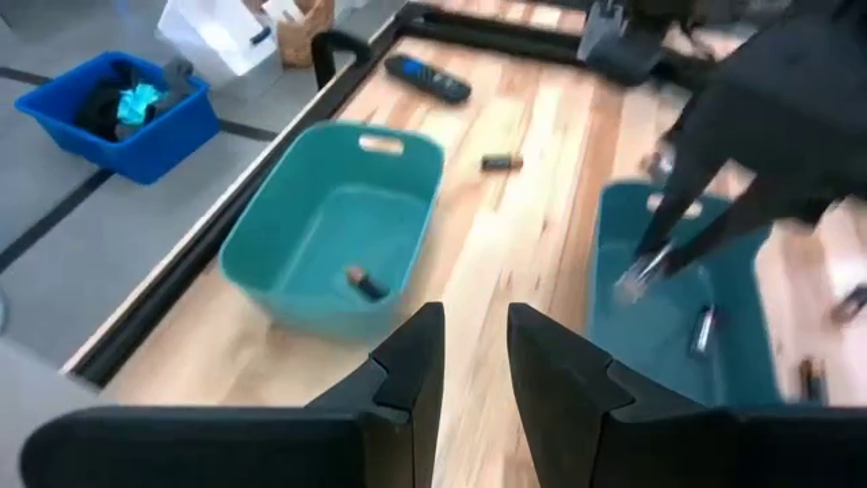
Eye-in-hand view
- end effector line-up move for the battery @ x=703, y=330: right 22.3 cm, then down 14.3 cm
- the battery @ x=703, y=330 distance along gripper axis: 24.1 cm
